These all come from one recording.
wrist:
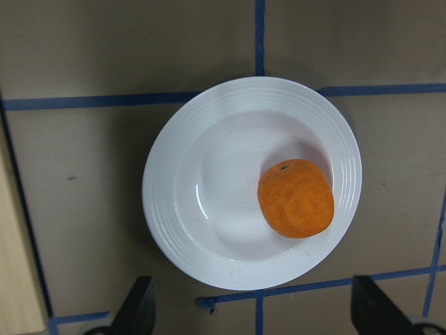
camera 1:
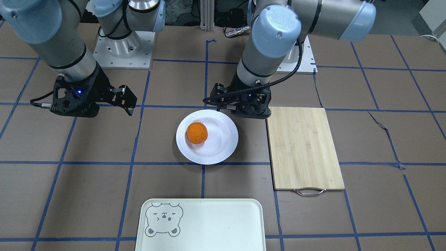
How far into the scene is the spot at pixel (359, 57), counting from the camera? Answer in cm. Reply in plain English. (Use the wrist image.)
It's roughly 35.2 cm from the lens.
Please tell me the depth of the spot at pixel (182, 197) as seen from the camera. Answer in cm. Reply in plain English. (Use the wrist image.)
Approximately 33.3 cm.
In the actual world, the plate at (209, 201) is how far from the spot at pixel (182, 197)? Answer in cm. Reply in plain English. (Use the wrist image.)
Around 3.7 cm.
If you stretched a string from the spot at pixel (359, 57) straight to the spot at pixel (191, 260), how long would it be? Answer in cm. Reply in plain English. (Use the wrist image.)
I'd say 28.7 cm.
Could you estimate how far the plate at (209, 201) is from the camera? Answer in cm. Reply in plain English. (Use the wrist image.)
It's roughly 35.8 cm from the lens.
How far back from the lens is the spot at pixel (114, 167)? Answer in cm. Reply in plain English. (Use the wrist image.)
Roughly 34.0 cm.
